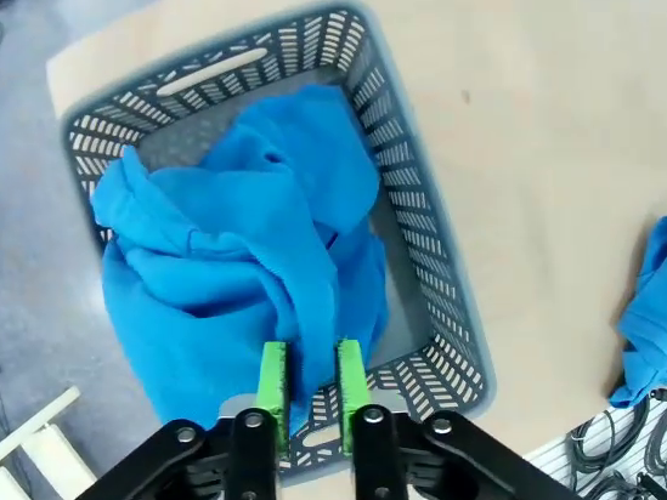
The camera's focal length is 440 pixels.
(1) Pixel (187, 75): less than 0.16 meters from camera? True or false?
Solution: false
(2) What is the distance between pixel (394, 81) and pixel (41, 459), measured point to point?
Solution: 1.564 meters
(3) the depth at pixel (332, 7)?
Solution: 0.244 meters
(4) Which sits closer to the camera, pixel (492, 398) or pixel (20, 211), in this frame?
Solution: pixel (492, 398)
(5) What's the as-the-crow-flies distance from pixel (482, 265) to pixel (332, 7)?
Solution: 0.272 meters
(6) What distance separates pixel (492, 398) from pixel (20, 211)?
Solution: 1.467 meters
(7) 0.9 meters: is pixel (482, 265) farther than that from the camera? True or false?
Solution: false
